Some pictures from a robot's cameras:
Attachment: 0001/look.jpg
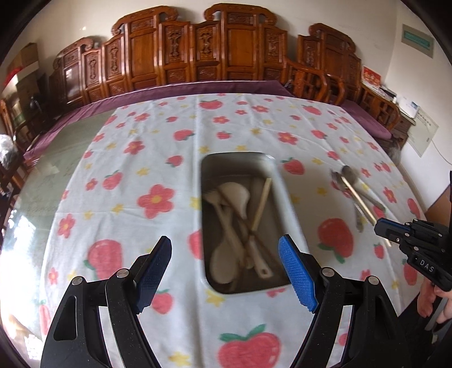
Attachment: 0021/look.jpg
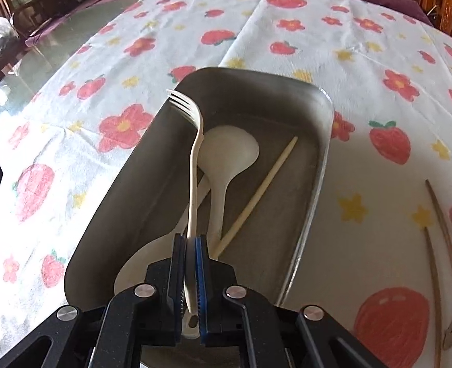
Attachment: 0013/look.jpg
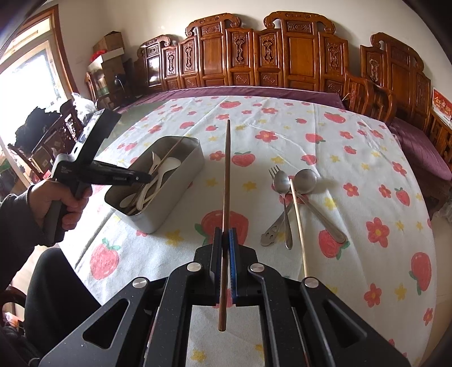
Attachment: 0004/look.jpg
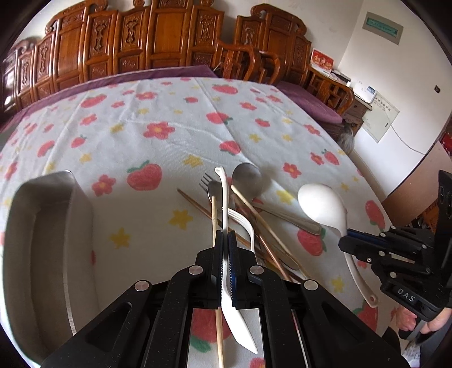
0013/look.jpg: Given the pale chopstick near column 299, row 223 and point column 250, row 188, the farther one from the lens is point column 250, row 188.
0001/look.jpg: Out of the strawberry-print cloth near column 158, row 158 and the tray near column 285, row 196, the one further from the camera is the strawberry-print cloth.
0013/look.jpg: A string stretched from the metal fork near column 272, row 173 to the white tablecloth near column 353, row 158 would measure 21.3 centimetres.
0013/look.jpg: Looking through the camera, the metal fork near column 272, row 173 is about 32.5 centimetres away.
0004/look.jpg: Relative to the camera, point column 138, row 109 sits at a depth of 30.9 centimetres.
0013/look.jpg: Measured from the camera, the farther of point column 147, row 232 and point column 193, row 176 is point column 193, row 176.
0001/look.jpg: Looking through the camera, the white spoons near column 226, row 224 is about 24.7 centimetres away.
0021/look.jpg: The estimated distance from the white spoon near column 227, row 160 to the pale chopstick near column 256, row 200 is 3.7 centimetres.
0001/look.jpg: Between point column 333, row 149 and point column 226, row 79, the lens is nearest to point column 333, row 149.
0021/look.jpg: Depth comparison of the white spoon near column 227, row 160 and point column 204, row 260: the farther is the white spoon near column 227, row 160.
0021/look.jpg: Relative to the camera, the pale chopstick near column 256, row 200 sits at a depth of 18.6 centimetres.
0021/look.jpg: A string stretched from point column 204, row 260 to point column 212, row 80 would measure 15.5 centimetres.
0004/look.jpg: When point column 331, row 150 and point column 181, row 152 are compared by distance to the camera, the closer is point column 181, row 152.
